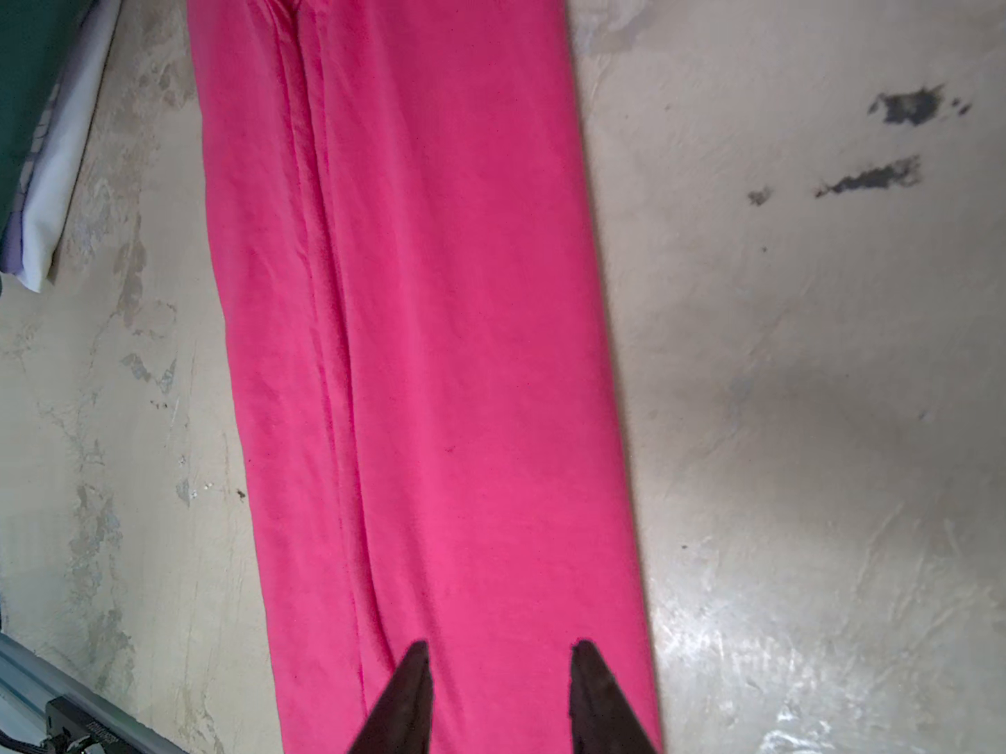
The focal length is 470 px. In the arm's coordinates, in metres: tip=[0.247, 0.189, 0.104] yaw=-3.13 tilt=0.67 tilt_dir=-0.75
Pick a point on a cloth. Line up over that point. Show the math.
Cloth: pixel (396, 198)
Going straight down, the gripper lands at: (617, 555)
Gap right in the picture ~ -0.095 m
Gap up in the picture ~ 0.136 m
Picture right, in the arm's axes = (cos(yaw), sin(yaw)) = (cos(-3.13), sin(-3.13)) = (-1.000, -0.012)
Picture up, in the arm's axes = (-sin(yaw), cos(yaw)) = (0.012, -1.000)
Move = gap right * picture right + gap up * picture up = -0.095 * (-1.000, -0.012) + 0.136 * (0.012, -1.000) = (0.097, -0.135) m
New position = tip + move = (0.247, 0.189) + (0.097, -0.135) = (0.344, 0.054) m
Length of the move = sqrt(0.097**2 + (-0.135)**2) = 0.166 m
Lined up before moving (within 0.02 m)? 0.166 >= 0.02, so no
